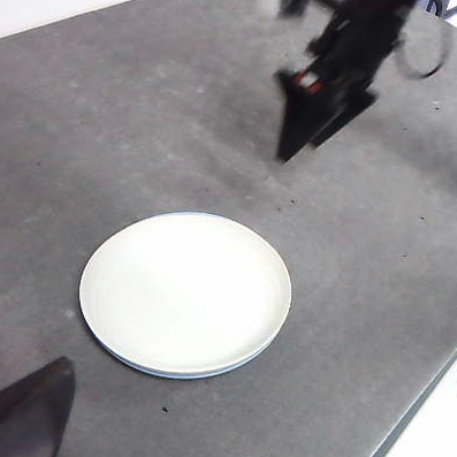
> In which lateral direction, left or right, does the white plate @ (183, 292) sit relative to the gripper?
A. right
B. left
B
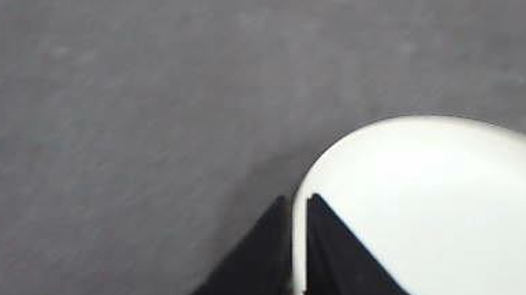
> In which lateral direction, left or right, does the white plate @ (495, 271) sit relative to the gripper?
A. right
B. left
A
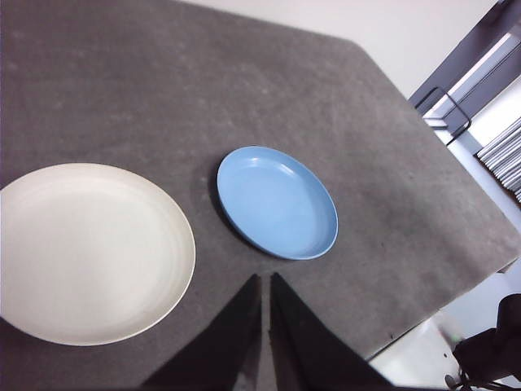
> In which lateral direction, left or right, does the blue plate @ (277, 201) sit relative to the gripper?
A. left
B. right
B
